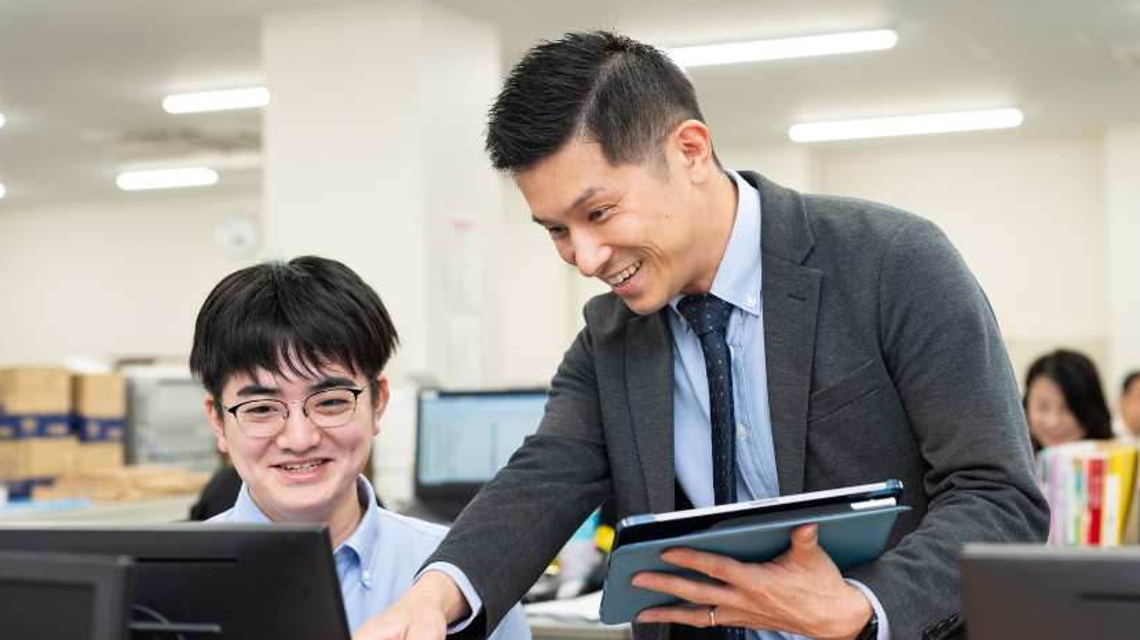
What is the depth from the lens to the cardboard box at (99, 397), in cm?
456.2
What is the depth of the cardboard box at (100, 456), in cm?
456.2
